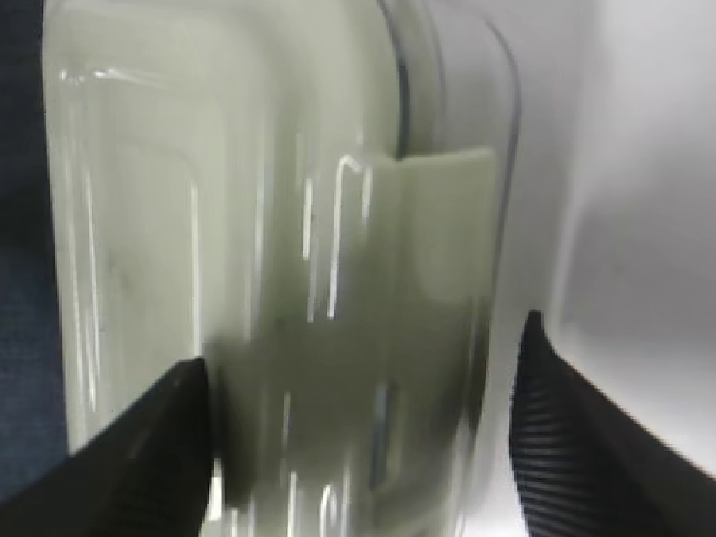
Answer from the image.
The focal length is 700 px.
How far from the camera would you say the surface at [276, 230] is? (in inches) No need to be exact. Around 4 in.
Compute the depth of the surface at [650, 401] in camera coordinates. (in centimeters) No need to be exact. Approximately 13 cm.
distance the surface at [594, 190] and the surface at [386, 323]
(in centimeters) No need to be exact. Straight line: 5 cm.
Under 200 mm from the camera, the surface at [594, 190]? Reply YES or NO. YES
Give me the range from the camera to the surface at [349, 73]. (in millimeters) Close to 95 mm.
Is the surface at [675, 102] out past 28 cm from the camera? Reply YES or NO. NO
